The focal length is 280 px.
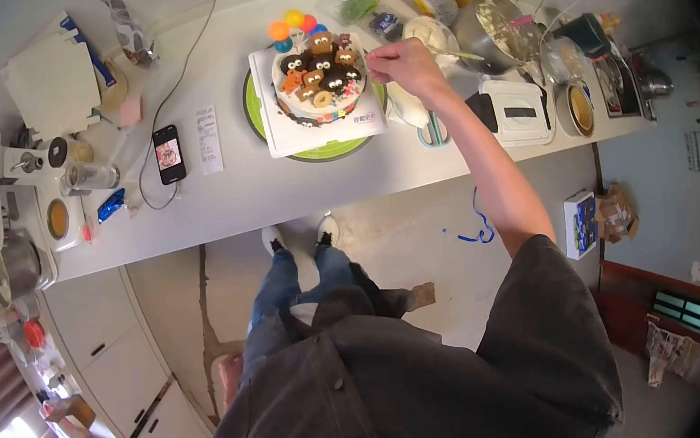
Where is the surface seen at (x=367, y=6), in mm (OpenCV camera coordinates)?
(63, -571, 585)

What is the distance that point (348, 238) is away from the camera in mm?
1508

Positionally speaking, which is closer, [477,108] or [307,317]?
[307,317]

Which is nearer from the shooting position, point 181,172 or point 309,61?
point 309,61

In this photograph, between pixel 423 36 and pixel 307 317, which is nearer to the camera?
pixel 307 317

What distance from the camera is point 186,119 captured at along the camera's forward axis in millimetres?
573

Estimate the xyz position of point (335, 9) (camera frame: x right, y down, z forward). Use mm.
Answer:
(-26, -573, 597)

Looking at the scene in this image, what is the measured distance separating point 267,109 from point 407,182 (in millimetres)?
397

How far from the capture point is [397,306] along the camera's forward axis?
508mm

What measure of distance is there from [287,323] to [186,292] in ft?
3.888

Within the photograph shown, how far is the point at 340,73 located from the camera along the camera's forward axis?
16.20 inches

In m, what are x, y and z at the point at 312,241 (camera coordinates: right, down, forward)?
(-0.187, 0.112, 1.389)

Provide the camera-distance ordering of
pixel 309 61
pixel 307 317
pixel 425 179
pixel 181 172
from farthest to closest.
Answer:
pixel 425 179
pixel 181 172
pixel 307 317
pixel 309 61

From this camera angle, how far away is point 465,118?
30.2 cm

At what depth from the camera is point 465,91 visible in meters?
0.773

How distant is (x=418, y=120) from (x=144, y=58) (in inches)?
29.29

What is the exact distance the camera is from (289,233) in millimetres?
1363

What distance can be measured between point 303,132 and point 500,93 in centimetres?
48.6

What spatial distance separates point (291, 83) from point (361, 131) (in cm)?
17.7

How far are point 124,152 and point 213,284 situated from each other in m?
1.043

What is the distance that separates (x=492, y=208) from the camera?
1.098 feet

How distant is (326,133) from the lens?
1.656 feet

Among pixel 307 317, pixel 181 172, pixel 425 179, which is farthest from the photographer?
pixel 425 179
